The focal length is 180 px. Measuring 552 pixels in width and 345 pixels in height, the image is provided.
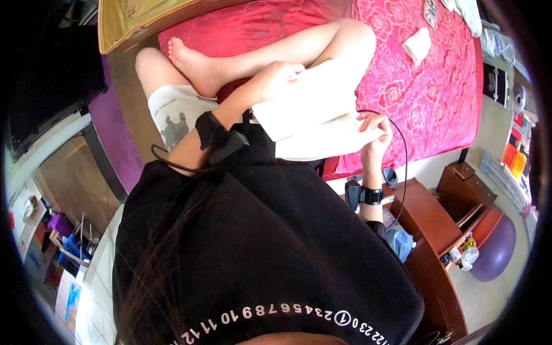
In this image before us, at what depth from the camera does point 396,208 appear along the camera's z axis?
1.036 metres

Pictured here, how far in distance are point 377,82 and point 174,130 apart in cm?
56.5

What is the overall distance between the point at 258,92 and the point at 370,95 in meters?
0.347

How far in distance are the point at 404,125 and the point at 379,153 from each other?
26.0 centimetres

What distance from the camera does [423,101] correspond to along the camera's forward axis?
406mm

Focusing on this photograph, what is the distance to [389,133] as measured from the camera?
0.294m

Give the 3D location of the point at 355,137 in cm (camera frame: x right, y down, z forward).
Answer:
(16.0, -5.8, 31.7)

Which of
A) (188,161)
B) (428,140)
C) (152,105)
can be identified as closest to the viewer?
(188,161)

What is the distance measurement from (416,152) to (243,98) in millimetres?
636

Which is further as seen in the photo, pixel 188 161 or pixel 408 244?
pixel 408 244

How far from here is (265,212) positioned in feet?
0.918

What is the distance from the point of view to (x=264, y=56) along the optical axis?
374 mm

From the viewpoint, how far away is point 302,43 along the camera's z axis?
34.7cm

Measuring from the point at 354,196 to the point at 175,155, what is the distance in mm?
372

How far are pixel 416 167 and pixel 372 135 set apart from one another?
1429 mm

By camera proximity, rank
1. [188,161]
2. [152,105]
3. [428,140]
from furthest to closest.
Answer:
[428,140], [152,105], [188,161]

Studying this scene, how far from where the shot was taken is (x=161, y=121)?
1.223ft

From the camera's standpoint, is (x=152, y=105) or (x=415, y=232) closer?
(x=152, y=105)

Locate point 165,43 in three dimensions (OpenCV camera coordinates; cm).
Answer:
(-31.0, -35.5, 34.0)

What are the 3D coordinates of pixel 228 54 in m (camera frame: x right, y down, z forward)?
(-0.124, -0.312, 0.407)

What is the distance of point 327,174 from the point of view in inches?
25.03

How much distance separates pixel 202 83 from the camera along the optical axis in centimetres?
39.3
